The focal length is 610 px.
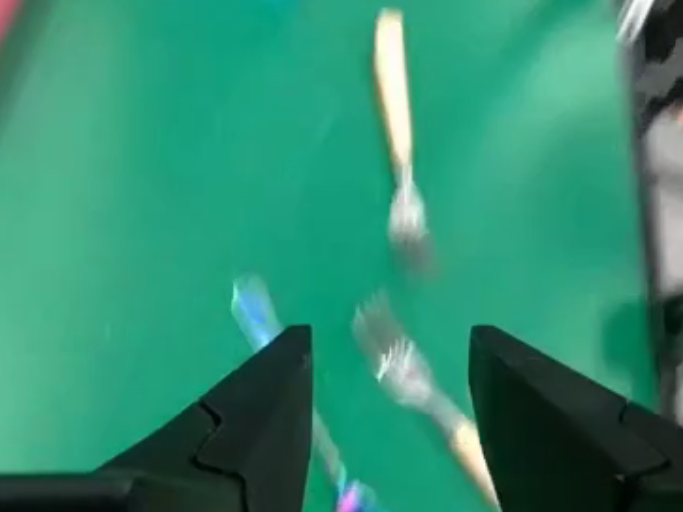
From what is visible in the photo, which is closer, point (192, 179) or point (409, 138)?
point (192, 179)

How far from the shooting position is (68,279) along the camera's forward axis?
1.025 feet

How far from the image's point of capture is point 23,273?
305 mm

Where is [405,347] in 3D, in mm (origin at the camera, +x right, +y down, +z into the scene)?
(39, 55, 371)

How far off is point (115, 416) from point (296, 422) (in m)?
0.242

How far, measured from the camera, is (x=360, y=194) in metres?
0.402

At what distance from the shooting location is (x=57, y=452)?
0.283 meters

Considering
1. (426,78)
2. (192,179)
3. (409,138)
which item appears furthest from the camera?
(426,78)

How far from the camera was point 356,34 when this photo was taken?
0.454 m

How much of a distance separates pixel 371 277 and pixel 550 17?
336 millimetres

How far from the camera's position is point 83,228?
1.067ft

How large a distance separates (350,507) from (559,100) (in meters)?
0.373

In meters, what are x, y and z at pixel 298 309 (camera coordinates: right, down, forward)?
(-0.025, 0.031, 0.355)

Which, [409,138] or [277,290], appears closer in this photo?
[277,290]

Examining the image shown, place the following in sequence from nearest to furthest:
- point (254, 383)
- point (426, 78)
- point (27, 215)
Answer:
point (254, 383), point (27, 215), point (426, 78)

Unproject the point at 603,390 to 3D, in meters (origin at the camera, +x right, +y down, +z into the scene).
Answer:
(0.033, 0.017, 0.078)

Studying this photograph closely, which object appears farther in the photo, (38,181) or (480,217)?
(480,217)

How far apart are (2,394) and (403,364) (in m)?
0.212

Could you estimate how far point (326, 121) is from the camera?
0.414 metres

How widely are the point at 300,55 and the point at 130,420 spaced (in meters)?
0.266

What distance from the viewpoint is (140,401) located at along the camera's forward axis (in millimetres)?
304

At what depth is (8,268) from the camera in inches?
11.96

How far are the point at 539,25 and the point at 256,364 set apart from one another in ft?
1.773
